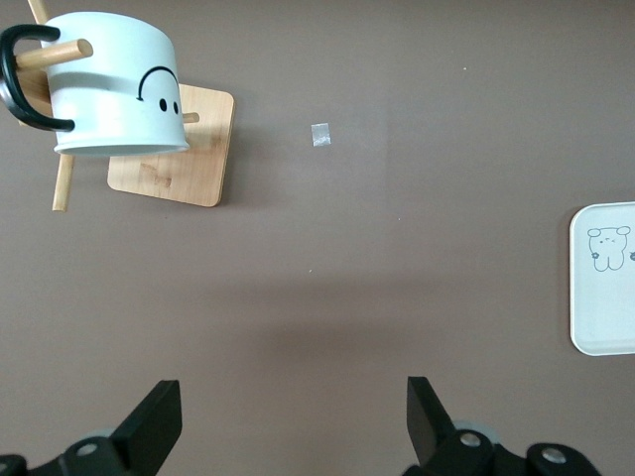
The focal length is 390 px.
To move the view from the small pale scrap seen at (320,129) over to the cup seen at (115,99), should the frame pan left or right?
a. right
b. left
b. left

Sweeping a vertical line from the image's left edge toward its right, would it reach the cup seen at (115,99) before the small pale scrap seen at (320,129)?
a. yes
b. no
a. yes

